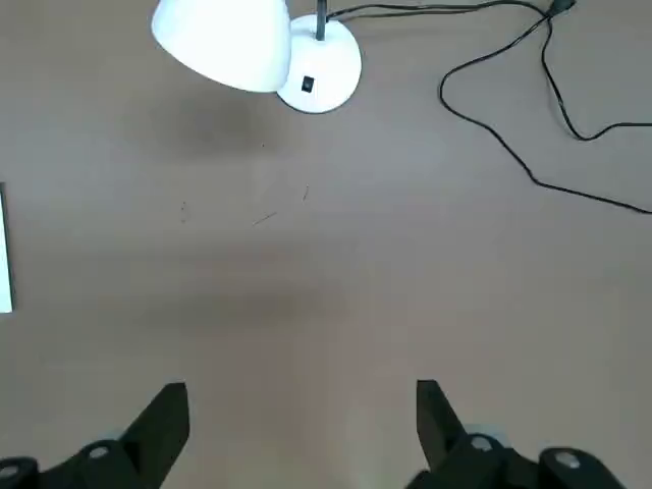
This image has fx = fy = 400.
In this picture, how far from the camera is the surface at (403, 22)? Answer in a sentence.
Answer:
Measured from the camera, the surface at (403, 22) is 58.8 cm away.
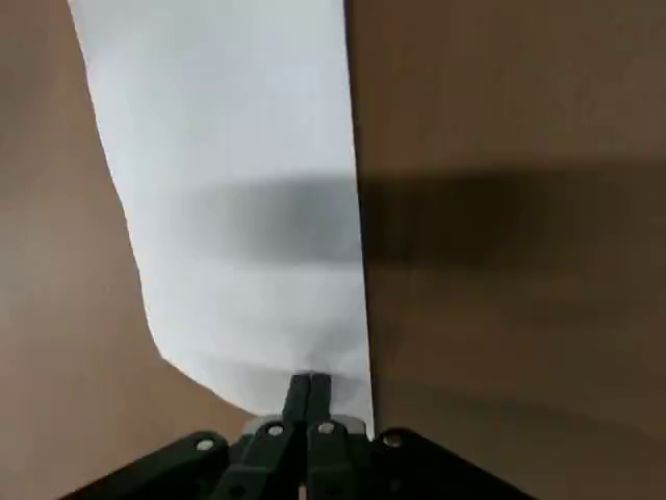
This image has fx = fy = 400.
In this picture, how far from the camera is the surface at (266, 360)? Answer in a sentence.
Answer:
Measured from the camera, the surface at (266, 360) is 16.6 cm away.
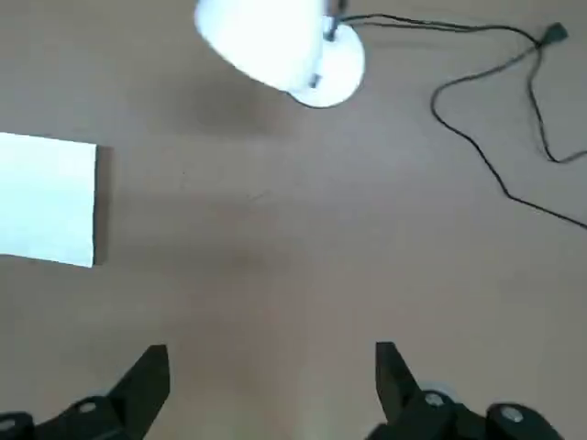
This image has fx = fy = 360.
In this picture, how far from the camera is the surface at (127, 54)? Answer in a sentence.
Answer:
Measured from the camera, the surface at (127, 54) is 57.0 cm away.
